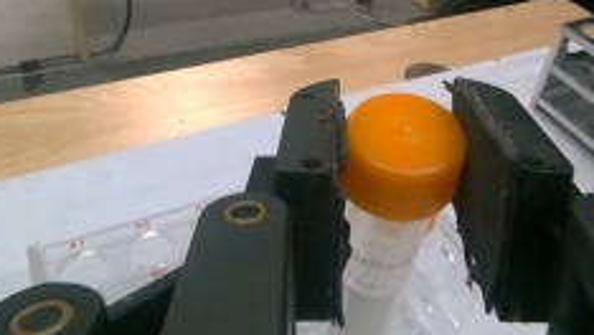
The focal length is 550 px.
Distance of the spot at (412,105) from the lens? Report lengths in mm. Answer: 113
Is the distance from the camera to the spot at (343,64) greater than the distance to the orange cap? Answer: yes
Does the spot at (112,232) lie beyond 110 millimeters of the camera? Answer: yes
